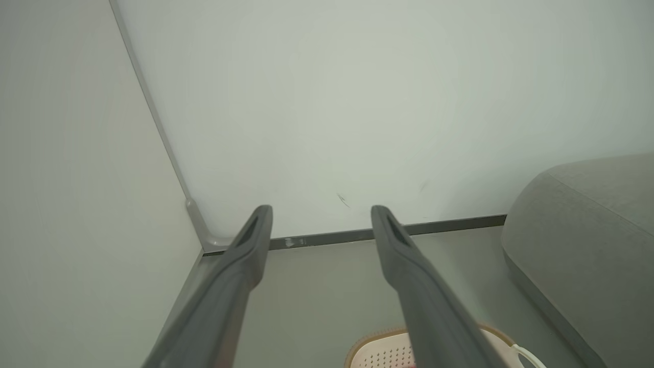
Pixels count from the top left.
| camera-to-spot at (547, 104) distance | 706 mm |
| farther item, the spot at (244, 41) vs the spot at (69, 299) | the spot at (244, 41) |
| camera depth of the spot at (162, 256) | 639 mm |
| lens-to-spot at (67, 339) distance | 371 mm |
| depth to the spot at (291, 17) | 602 mm |
